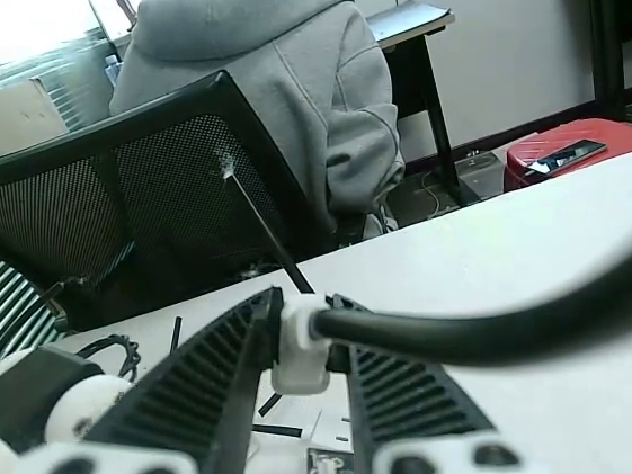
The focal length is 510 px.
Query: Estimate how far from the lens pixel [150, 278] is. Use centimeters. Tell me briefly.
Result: Along the camera's viewing axis, pixel [150, 278] is 64.7 cm out.
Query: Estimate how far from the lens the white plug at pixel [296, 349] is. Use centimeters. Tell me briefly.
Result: Along the camera's viewing axis, the white plug at pixel [296, 349] is 11.8 cm out.
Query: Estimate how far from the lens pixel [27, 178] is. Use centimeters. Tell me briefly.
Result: Along the camera's viewing axis, pixel [27, 178] is 53.5 cm out.
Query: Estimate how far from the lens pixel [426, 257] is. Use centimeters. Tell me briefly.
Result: Along the camera's viewing axis, pixel [426, 257] is 41.2 cm out.
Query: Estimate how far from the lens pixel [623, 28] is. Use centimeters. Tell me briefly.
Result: Along the camera's viewing axis, pixel [623, 28] is 142.7 cm out.
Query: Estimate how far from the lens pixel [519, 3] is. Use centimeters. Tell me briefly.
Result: Along the camera's viewing axis, pixel [519, 3] is 143.8 cm out.
